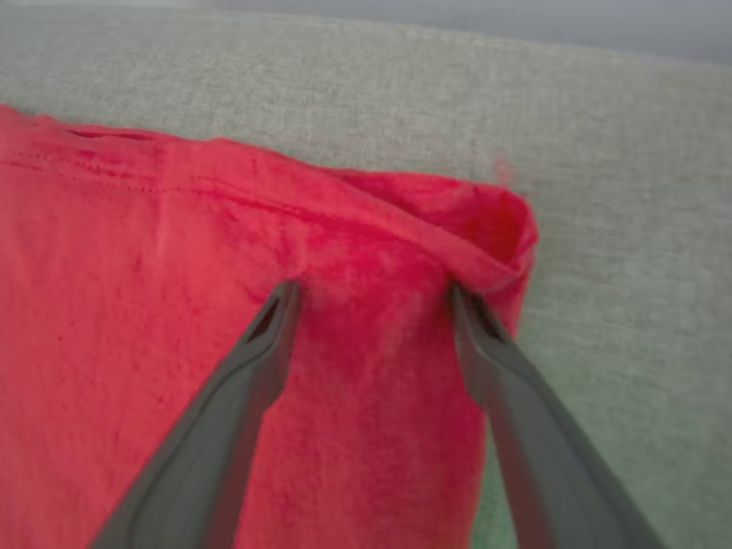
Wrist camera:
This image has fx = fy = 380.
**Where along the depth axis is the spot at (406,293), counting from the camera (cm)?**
About 11.1 cm.

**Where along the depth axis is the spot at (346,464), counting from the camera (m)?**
About 0.107 m.

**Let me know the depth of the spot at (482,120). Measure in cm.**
About 13.2 cm.

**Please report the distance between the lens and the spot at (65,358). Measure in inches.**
About 5.1 in.

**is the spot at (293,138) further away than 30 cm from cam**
No.

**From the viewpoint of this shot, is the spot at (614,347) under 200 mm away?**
Yes.

